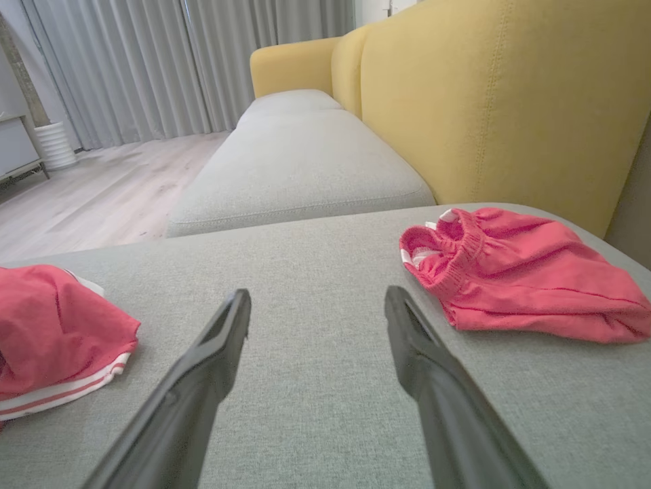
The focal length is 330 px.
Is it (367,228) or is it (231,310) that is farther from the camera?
(367,228)

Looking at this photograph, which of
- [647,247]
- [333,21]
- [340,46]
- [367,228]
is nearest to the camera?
[367,228]

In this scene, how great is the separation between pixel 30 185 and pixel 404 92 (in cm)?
292.3

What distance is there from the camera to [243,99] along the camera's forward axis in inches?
136.33

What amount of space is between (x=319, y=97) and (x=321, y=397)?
205.2 cm

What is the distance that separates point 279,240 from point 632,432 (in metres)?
0.350

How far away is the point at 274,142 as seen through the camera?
95.9 cm

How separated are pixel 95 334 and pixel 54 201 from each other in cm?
234.0

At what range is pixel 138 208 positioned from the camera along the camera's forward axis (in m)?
1.713

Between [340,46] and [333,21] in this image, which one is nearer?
[340,46]

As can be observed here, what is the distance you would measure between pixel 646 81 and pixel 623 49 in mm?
71

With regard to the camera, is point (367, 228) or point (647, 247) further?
point (647, 247)

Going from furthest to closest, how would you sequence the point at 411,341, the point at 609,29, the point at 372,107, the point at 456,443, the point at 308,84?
the point at 308,84 → the point at 372,107 → the point at 609,29 → the point at 411,341 → the point at 456,443

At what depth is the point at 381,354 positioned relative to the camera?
242 mm

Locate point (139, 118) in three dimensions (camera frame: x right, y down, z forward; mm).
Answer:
(-1916, -1296, 3446)

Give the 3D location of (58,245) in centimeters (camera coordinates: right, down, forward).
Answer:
(-117.0, 0.2, 140.4)

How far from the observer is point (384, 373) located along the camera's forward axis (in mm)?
228

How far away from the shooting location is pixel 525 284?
0.264 m

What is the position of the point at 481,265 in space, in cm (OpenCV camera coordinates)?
(12.6, 1.7, 27.4)

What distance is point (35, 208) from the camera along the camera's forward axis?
195.0cm

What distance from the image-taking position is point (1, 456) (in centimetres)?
19.2

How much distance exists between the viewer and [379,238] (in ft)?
1.306

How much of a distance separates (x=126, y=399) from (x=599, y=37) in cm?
71.0
